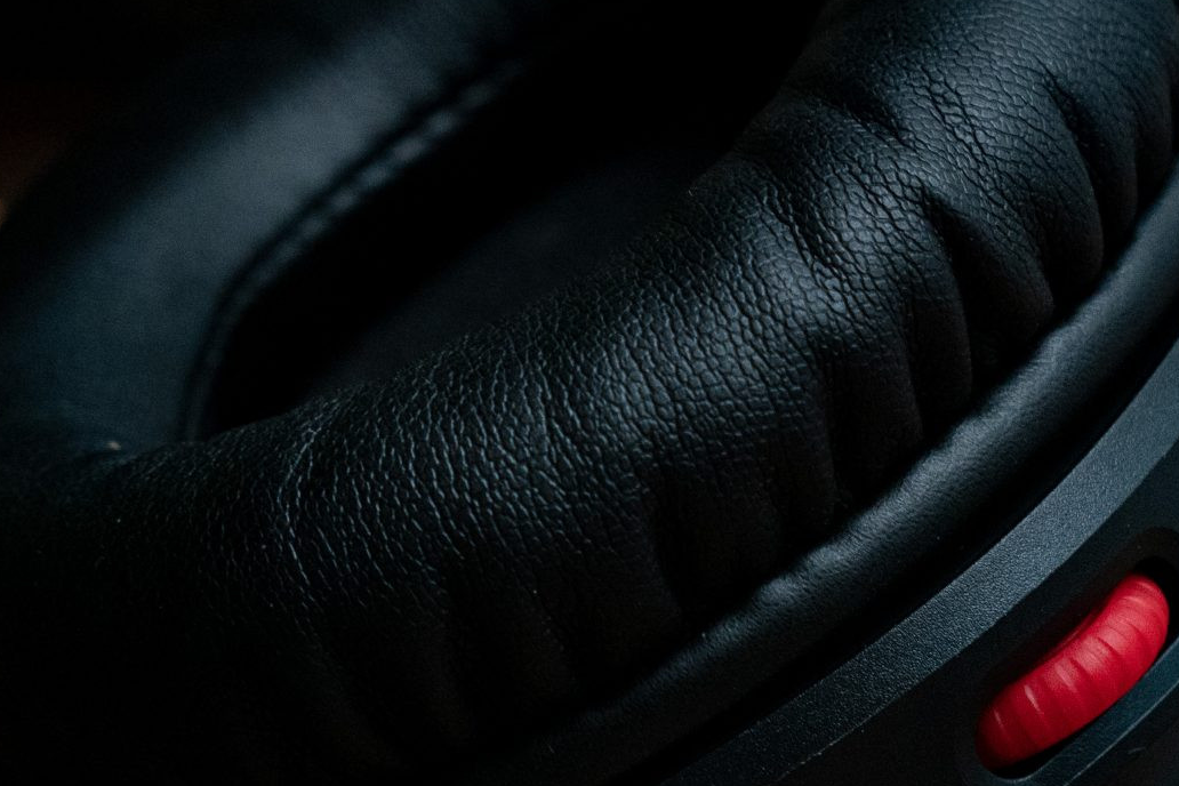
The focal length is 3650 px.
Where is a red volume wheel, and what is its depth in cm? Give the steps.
Location: (1077, 676)
Opposite edges: (984, 761), (1165, 598)
Size in pixels = sqrt((1165 - 984)^2 + (761 - 598)^2) = 244 px
True size: about 1.4 cm
Depth = focal length * true size / size in pixels = 3650 * 1.4 / 244 = 20.9 cm
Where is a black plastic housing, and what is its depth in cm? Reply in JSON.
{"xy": [879, 770], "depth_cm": 21.1}
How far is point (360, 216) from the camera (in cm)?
26.9
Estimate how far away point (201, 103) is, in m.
0.269
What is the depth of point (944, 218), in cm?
21.3
